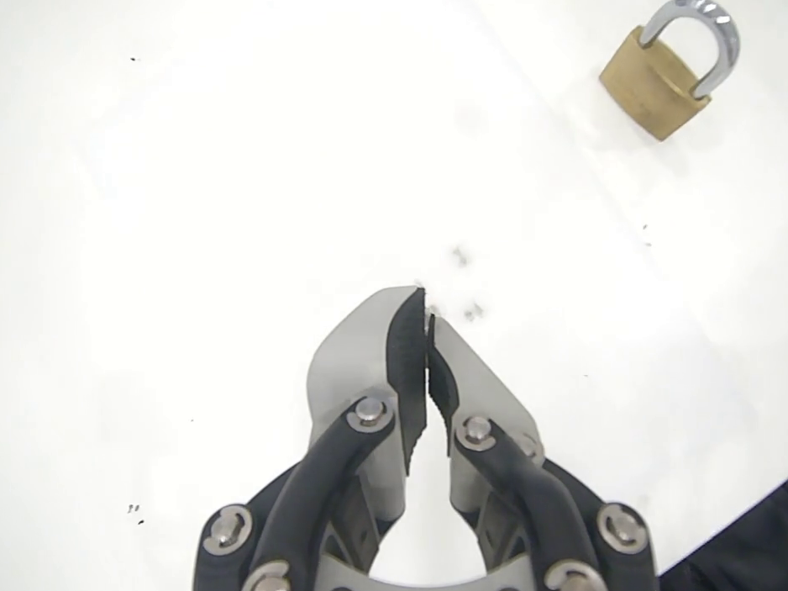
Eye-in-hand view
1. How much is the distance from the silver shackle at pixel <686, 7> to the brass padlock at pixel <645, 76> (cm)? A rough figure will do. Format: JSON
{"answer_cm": 3}
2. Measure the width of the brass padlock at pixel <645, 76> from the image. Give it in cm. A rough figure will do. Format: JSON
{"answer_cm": 4}
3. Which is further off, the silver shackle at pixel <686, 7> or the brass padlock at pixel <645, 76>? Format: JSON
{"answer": "brass padlock"}
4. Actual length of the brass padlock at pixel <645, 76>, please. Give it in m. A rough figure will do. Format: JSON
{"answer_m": 0.06}
